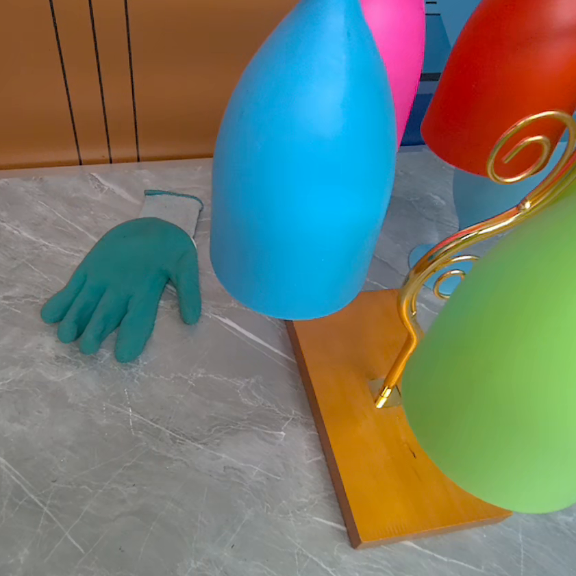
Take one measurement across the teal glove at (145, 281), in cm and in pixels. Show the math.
Real size ~ 15.3 cm
Edge pixels: (57, 333), (196, 251)
Size in the image = sqrt((196 - 57)**2 + (333 - 251)**2) = 161 px
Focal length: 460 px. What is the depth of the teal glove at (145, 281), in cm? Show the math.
Distance from the camera = focal length * real size / size in the image = 460 * 15.3 / 161 = 43.7 cm
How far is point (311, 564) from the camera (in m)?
0.32
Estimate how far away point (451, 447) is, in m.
0.17
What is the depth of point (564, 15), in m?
0.24
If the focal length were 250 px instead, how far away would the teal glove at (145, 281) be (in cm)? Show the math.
Distance from the camera = focal length * real size / size in the image = 250 * 15.3 / 161 = 23.8 cm
